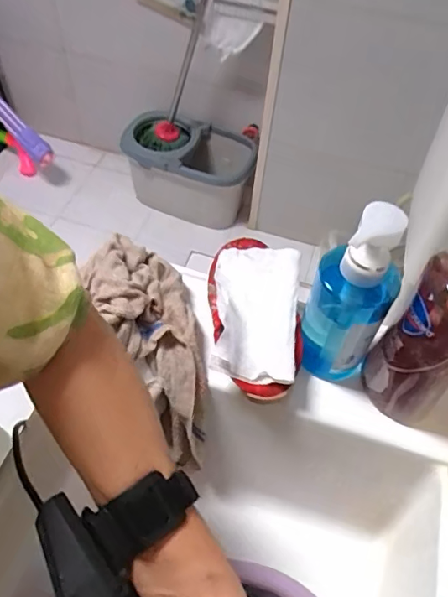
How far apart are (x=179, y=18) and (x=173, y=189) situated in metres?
0.486

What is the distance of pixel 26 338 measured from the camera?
293mm

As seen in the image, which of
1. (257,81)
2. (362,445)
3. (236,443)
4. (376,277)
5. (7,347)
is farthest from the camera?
(257,81)

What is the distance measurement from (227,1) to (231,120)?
1.461 ft

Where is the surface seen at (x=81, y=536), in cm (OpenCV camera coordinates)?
(-8.7, 14.5, 30.1)

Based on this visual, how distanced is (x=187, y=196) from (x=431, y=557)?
131.7cm

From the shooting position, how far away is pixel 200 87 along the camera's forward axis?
1686 mm

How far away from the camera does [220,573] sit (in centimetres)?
29.6

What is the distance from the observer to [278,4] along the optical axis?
1.160m

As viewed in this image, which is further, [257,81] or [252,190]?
[252,190]

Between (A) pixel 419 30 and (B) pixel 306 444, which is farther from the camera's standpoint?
(A) pixel 419 30

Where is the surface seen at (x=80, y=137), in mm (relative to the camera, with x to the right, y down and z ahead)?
(-536, -601, 1823)

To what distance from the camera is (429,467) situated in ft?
1.470

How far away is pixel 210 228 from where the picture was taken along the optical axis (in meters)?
1.682

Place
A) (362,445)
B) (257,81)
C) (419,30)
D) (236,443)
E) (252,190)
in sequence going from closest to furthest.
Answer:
(362,445) → (236,443) → (419,30) → (257,81) → (252,190)

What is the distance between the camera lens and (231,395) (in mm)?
476

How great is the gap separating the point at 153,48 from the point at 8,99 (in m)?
0.602

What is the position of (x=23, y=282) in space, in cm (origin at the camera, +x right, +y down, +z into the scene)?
(-11.9, -0.9, 29.0)

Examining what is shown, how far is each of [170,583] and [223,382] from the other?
195 millimetres

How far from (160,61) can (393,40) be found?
765mm

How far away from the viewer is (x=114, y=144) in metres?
1.806

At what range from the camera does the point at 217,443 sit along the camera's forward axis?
52.1 cm
